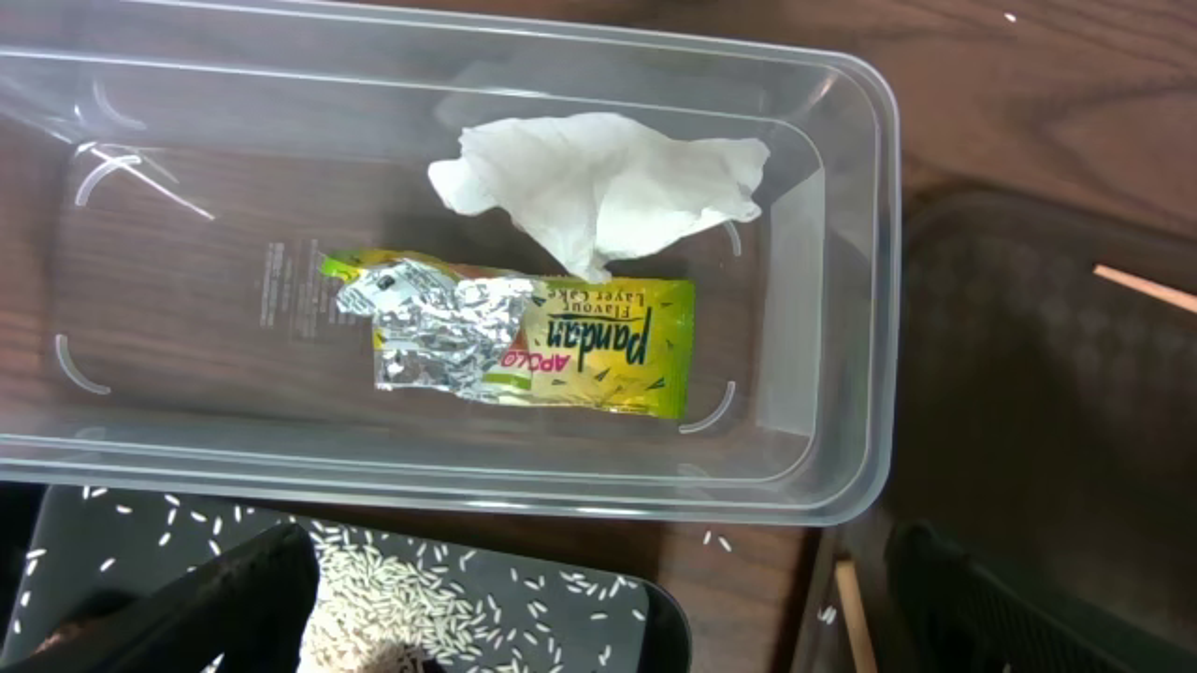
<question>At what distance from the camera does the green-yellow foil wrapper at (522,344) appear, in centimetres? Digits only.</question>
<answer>23.9</answer>
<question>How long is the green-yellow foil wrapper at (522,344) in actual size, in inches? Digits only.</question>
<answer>4.8</answer>
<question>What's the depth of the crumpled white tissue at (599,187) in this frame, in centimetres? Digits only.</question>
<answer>20.6</answer>
